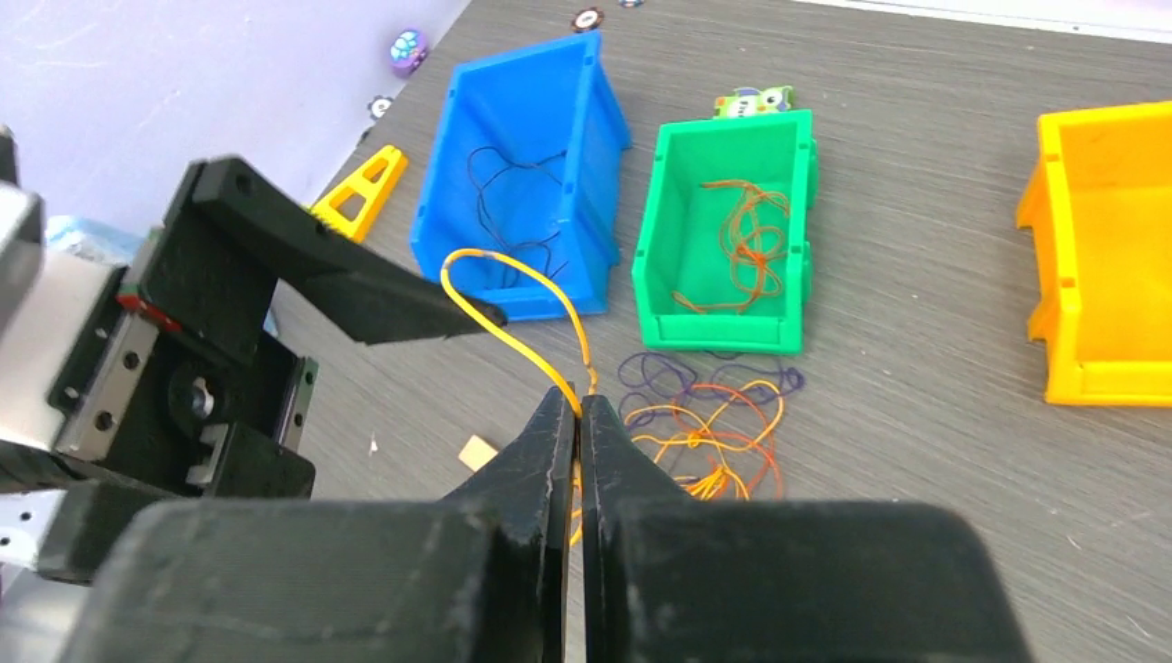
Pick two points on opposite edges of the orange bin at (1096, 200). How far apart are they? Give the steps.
True span: about 18.4 cm
Opposite edges: (1094, 109), (1094, 404)
Span in pixels = 404 - 109 = 295 px
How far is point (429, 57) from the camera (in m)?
0.805
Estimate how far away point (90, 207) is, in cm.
64.3
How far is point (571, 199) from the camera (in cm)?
45.7
